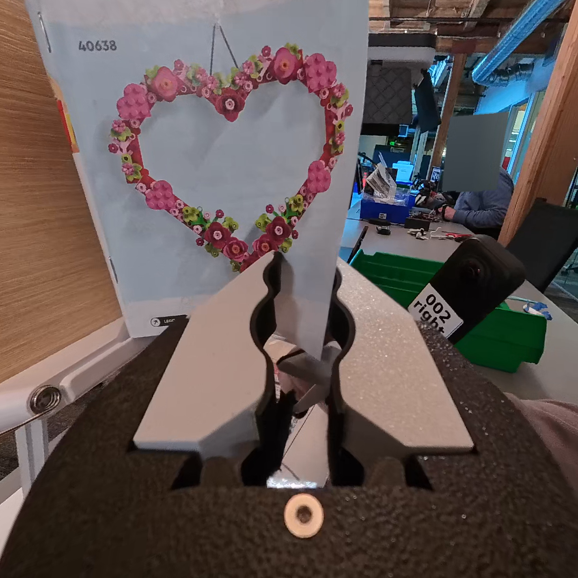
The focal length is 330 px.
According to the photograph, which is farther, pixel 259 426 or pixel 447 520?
pixel 259 426

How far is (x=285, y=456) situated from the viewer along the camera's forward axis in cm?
31.6

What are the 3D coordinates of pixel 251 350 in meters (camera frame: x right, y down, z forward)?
(-0.009, 0.016, 0.085)

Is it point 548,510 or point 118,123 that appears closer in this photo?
point 548,510

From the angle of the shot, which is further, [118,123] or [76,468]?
[118,123]

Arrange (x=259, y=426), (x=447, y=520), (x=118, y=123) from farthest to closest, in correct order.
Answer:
1. (x=118, y=123)
2. (x=259, y=426)
3. (x=447, y=520)

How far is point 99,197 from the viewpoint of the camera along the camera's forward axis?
15.0 cm

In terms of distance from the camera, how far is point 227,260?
0.475ft

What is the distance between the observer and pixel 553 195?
153.1cm

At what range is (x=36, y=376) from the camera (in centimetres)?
14.1

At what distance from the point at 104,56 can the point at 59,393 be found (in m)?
0.14

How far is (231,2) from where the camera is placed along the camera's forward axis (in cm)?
11.3

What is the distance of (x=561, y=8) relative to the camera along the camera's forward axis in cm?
422.1

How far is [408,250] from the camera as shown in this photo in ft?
4.33

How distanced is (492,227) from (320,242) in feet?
7.94

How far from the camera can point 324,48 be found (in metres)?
0.11

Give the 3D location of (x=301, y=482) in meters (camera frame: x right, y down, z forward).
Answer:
(0.012, 0.172, 0.291)

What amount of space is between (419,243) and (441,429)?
1.52 m

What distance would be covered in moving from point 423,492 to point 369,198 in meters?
2.03

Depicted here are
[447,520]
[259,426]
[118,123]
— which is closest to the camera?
[447,520]

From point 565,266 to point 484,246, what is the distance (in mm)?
5494

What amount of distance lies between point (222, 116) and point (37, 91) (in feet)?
0.33

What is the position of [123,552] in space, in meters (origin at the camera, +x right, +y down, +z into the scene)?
(-0.023, 0.037, 0.047)
